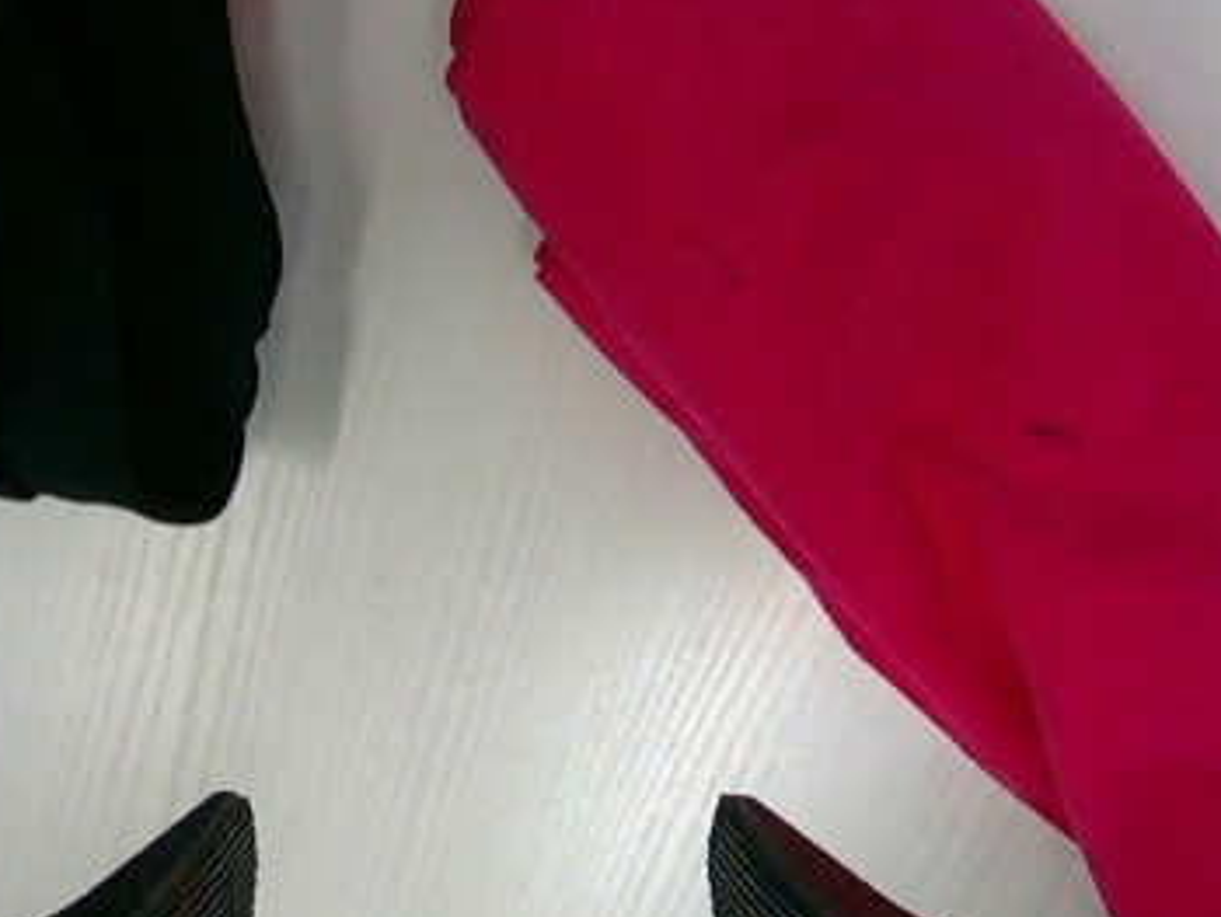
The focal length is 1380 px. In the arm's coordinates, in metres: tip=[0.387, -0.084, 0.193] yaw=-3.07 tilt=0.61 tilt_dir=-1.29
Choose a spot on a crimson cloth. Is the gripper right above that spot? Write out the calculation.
Crimson cloth: at (842, 203)
Where the gripper would land: (596, 536)
Gap right in the image ≈ 0.049 m
Gap up in the image ≈ 0.073 m
Image right, in the arm's axes = (cos(yaw), sin(yaw)) = (cos(-3.07), sin(-3.07)) = (-0.997, -0.072)
Image up, in the arm's axes = (-sin(yaw), cos(yaw)) = (0.072, -0.997)
Move = gap right * image right + gap up * image up = 0.049 * (-0.997, -0.072) + 0.073 * (0.072, -0.997) = (-0.044, -0.076) m
Goal = tip + move = (0.387, -0.084) + (-0.044, -0.076) = (0.343, -0.160) m
Distance to move = sqrt((-0.044)^2 + (-0.076)^2) = 0.088 m
Lined up (within 0.02 m)? 0.088 >= 0.02, so no
